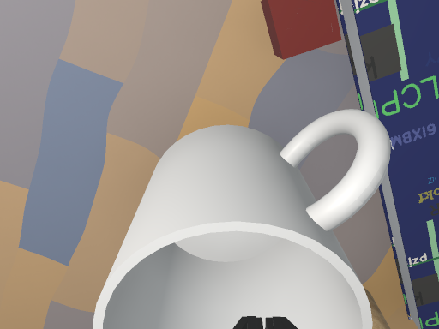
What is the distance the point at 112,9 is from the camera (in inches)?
6.33

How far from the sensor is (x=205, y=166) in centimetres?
13.1

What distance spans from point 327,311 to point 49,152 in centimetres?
15.5

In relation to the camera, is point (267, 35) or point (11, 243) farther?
point (11, 243)

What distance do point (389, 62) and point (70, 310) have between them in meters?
0.231

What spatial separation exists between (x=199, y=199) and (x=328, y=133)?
0.230 feet

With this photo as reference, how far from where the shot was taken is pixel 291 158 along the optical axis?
6.24 inches

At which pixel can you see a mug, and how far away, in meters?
(243,264), 0.204 meters

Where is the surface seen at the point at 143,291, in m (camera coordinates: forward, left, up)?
(0.151, 0.033, -0.055)

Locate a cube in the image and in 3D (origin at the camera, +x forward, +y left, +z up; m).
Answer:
(300, 25), at (0.141, -0.032, 0.056)

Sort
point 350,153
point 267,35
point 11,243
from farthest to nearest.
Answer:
point 11,243
point 350,153
point 267,35

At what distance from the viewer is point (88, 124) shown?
0.181 meters

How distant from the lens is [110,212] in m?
0.200

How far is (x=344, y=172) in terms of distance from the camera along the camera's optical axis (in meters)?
0.191

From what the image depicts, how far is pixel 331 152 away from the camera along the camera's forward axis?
0.613ft

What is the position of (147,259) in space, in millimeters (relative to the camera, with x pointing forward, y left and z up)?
(166, 34, -45)

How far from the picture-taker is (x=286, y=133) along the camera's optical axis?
183 millimetres

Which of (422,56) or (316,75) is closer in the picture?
(422,56)

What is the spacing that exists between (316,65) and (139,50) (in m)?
0.085
